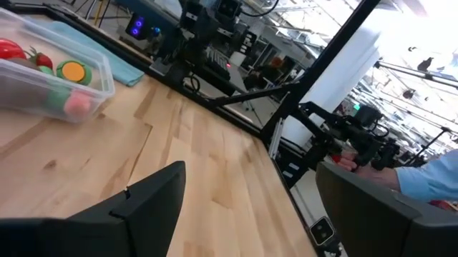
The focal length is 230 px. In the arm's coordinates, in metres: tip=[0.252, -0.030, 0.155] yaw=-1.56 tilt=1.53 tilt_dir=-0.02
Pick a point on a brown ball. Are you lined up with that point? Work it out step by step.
Brown ball: at (23, 95)
Going straight down, the gripper lands: below the picture
Offset right in the picture ≈ -0.215 m
Offset up in the picture ≈ 0.183 m
Picture right, in the arm's axes = (cos(yaw), sin(yaw)) = (cos(-1.56), sin(-1.56)) = (0.011, -1.000)
Picture up, in the arm's axes = (-sin(yaw), cos(yaw)) = (1.000, 0.011)
Move = offset right · picture right + offset up · picture up = -0.215 · (0.011, -1.000) + 0.183 · (1.000, 0.011) = (0.181, 0.217) m
New position = tip + move = (0.252, -0.030) + (0.181, 0.217) = (0.433, 0.187) m
Length of the move = √(0.181² + 0.217²) = 0.283 m
Lined up (within 0.02 m)? 0.283 ≥ 0.02, so no
